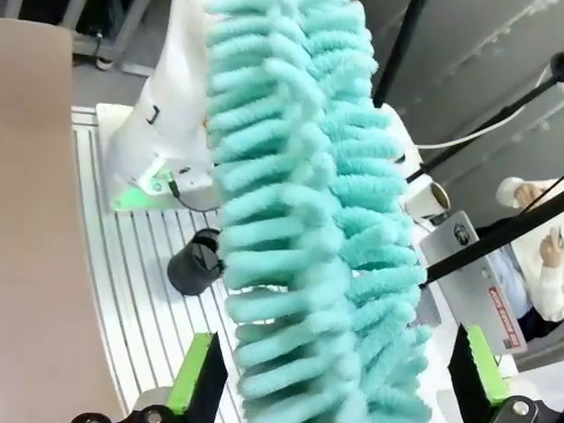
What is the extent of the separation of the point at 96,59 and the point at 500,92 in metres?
2.208

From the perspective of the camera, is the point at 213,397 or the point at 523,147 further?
the point at 523,147

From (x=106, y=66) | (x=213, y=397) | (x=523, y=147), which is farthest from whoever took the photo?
(x=523, y=147)

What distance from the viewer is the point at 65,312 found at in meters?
0.423

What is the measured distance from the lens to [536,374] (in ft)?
1.507

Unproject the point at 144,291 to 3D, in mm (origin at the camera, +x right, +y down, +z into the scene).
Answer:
(-215, 121, 607)

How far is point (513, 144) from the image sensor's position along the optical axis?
6.967ft

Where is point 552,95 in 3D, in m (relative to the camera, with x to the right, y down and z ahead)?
(1.509, -0.687, 1.916)

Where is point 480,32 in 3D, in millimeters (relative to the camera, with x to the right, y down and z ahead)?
(1227, -1153, 2226)

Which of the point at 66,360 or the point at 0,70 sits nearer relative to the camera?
the point at 66,360

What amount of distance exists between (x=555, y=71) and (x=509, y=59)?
53.83 inches

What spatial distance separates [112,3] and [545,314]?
218.6 cm

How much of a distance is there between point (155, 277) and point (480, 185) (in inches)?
86.23

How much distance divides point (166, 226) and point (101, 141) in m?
0.196

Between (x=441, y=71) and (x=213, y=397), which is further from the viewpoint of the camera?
(x=441, y=71)

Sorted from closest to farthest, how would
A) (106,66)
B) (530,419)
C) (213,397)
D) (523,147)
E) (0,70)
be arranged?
(530,419) < (213,397) < (0,70) < (106,66) < (523,147)

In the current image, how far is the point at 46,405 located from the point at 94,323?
0.117 m

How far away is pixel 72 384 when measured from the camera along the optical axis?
382 mm

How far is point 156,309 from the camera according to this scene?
0.592 m

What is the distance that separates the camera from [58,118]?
1.800 ft

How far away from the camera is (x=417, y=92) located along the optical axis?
8.417ft

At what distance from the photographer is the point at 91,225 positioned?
2.006ft

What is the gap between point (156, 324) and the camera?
1.908ft
